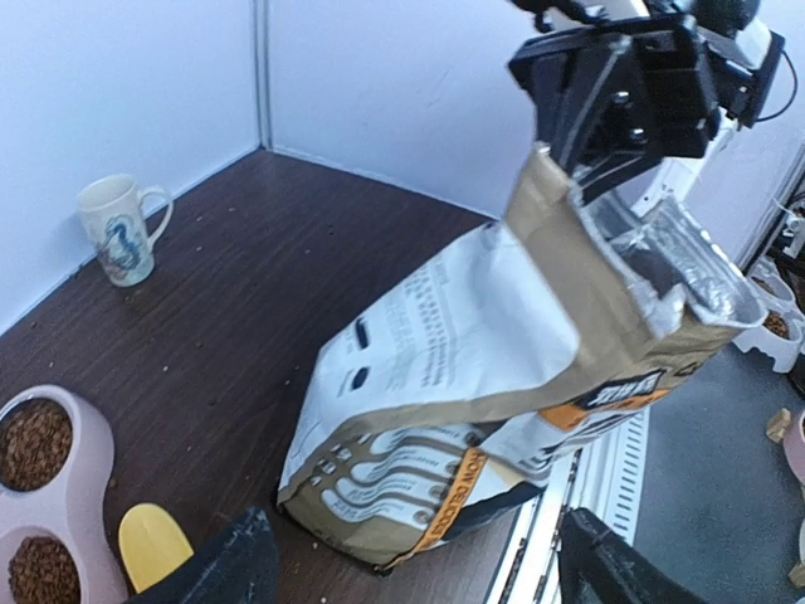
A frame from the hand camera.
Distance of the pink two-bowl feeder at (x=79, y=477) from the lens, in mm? Around 291 mm.
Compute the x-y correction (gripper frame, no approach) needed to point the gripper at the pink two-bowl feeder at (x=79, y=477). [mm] Left: 314 mm; down: 172 mm.
